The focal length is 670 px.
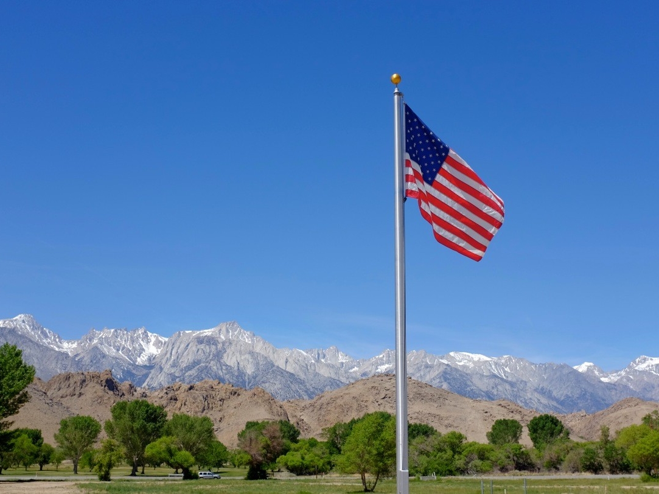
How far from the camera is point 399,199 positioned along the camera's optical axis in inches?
528

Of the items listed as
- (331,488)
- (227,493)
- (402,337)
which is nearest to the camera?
(402,337)

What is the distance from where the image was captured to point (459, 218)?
14.2 meters

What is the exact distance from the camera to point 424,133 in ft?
46.8

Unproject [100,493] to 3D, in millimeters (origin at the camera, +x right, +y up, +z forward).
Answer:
(-18553, -20011, 53870)

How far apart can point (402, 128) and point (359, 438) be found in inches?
2559

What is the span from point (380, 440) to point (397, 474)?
64.9 metres

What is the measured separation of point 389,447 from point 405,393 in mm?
65992

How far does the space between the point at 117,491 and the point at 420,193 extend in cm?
5207

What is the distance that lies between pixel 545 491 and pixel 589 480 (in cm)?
2544

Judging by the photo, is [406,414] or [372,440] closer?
[406,414]

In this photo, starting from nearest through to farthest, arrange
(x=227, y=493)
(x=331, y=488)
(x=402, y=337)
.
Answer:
(x=402, y=337) → (x=227, y=493) → (x=331, y=488)

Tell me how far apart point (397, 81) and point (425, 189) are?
230 centimetres

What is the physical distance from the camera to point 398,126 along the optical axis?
13746mm

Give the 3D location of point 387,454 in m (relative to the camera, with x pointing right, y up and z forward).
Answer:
(6.52, -23.17, 74.63)

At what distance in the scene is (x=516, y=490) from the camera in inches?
2548

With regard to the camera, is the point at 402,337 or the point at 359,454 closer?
the point at 402,337

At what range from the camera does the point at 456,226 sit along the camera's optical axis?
14.2 metres

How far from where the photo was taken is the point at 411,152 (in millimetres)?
14150

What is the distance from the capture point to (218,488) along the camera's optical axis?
228 ft

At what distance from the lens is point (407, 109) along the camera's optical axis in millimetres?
14101

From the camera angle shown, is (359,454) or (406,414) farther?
(359,454)

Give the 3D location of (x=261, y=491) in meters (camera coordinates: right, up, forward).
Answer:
(-6.39, -22.98, 62.59)
